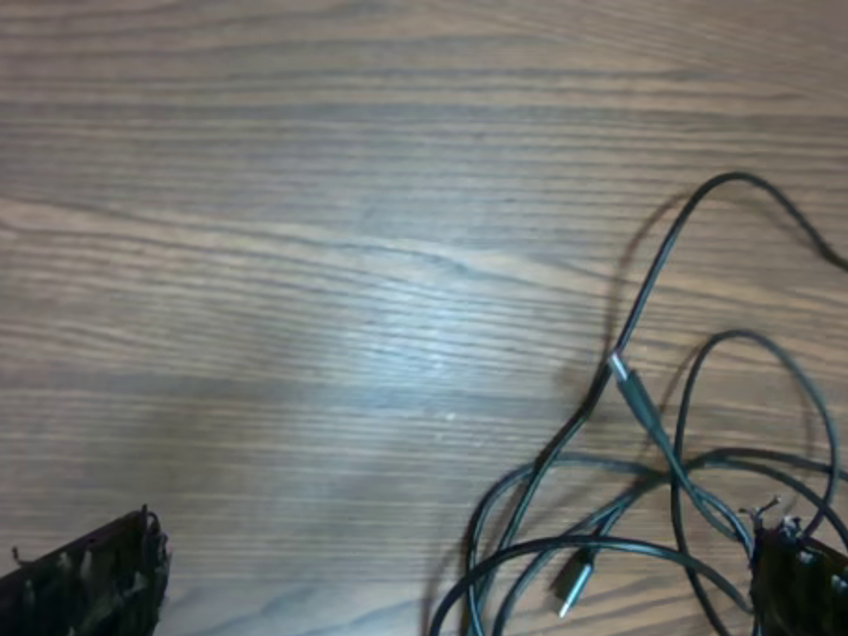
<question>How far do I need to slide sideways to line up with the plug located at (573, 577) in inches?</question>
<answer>right: 2.1</answer>
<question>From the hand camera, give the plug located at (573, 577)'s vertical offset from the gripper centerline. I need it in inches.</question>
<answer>down: 6.7</answer>
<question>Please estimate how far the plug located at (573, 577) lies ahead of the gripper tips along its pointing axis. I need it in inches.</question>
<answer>5.9</answer>
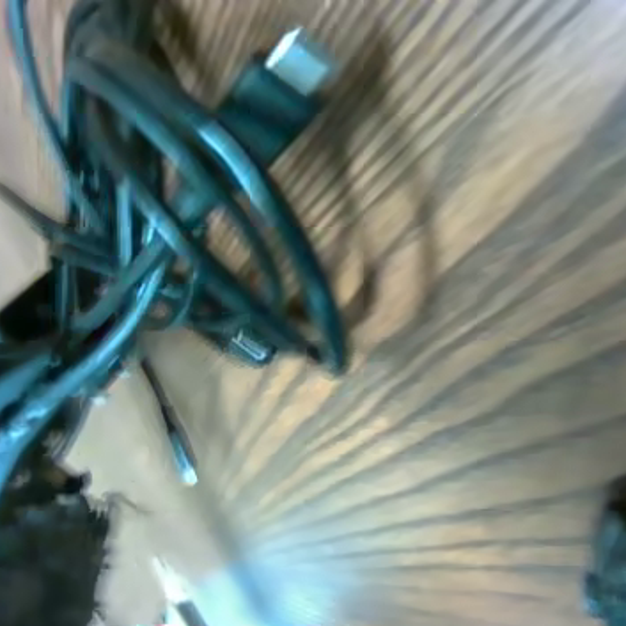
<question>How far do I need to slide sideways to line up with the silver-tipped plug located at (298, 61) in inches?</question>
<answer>left: 0.4</answer>
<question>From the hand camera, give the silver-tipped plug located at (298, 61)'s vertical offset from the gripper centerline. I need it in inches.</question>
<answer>up: 2.8</answer>
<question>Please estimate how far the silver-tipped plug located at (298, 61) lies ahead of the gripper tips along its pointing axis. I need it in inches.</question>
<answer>1.1</answer>
